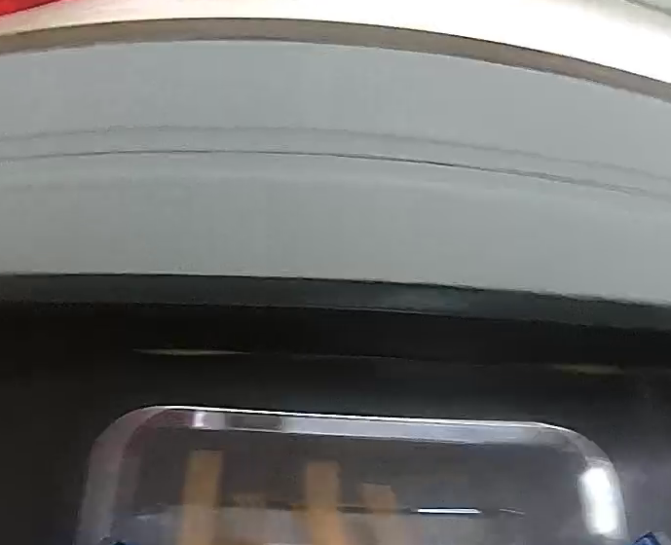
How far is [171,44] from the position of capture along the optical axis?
0.587 ft

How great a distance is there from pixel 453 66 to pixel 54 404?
240mm

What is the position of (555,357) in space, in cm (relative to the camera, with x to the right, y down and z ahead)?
(11.4, 4.2, 29.5)

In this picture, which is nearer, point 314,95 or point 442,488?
point 314,95

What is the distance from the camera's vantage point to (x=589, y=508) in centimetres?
22.9

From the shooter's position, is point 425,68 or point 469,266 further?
point 469,266

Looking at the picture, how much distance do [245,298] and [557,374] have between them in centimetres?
16.5

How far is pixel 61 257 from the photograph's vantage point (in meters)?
0.246

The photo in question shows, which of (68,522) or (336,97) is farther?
(68,522)

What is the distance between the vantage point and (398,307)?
0.270 meters

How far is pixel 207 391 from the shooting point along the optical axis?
0.284 m

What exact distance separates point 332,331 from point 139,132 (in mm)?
128

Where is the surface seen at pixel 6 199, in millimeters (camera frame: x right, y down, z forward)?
(-135, -35, 220)

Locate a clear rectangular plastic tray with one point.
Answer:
[605,490]

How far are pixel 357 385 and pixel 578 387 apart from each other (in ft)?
0.396

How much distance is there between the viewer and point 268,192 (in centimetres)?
22.4

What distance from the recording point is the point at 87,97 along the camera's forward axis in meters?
0.190

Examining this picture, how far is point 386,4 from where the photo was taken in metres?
0.188
